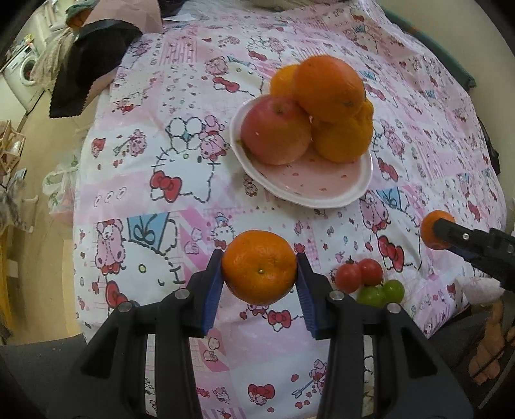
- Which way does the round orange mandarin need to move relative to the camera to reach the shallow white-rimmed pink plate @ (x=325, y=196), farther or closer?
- farther
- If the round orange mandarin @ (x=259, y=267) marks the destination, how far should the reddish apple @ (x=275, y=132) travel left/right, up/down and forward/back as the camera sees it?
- 16 mm left, 106 mm down and 95 mm back
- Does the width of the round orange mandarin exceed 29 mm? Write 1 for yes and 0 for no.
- 1
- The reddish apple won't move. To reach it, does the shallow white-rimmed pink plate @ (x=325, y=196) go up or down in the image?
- up
